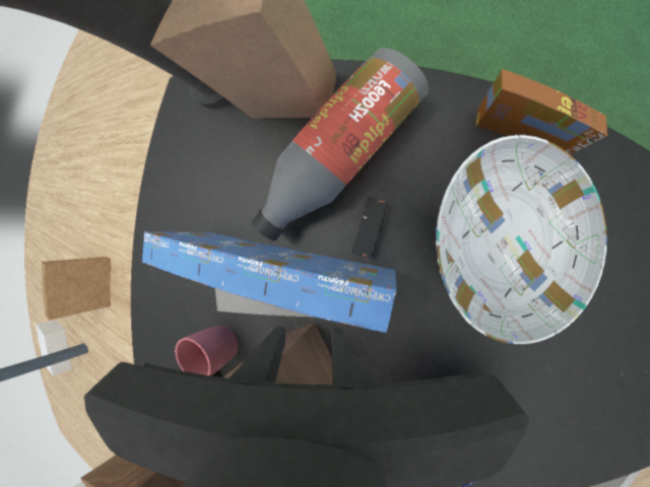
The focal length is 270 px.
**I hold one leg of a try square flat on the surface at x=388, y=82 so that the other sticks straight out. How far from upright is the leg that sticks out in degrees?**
18 deg.

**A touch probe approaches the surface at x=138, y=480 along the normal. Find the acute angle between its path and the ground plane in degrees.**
0 deg.

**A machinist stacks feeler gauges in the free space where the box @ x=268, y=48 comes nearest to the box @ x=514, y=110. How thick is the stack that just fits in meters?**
0.150 m.

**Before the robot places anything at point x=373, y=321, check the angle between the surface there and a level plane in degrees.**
0 deg.

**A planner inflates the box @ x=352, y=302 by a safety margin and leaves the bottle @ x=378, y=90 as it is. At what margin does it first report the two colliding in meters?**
0.008 m.

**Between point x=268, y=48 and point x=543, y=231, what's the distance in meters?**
0.281 m.

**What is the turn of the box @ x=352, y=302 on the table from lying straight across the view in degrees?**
10 deg.

